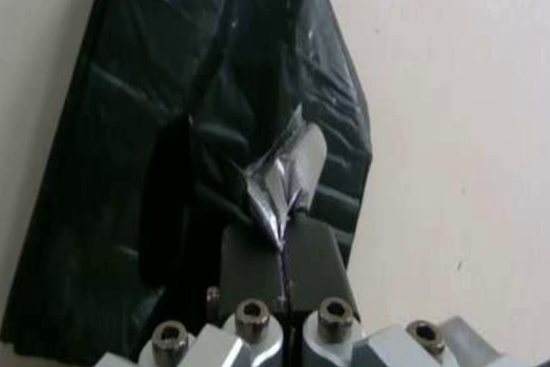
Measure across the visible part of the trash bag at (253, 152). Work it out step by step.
Real size: about 29.8 cm
Edges: (66, 100), (363, 184)
Apparent size = sqrt((363 - 66)^2 + (184 - 100)^2) = 309 px
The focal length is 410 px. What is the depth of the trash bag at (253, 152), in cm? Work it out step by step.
Depth = focal length * real size / apparent size = 410 * 29.8 / 309 = 39.5 cm
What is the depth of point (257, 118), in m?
0.39
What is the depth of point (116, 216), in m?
0.34
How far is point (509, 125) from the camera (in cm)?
61.0
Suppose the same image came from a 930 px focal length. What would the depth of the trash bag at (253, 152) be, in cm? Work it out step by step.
Depth = focal length * real size / apparent size = 930 * 29.8 / 309 = 89.7 cm
